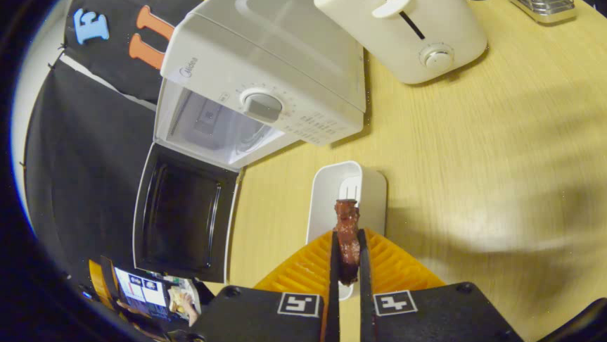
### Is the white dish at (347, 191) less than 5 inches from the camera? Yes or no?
no

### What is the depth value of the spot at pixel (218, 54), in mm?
155 millimeters

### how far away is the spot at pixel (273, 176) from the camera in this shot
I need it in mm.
443 millimeters

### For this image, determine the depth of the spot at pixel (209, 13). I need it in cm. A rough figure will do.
14 centimeters

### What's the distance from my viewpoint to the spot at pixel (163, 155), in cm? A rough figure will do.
46 centimeters

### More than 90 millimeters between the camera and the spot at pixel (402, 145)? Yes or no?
yes

